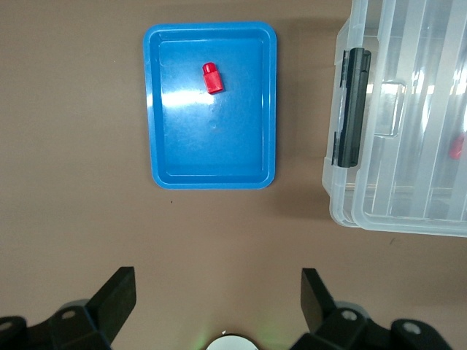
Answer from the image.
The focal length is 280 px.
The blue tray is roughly 10.3 inches across.
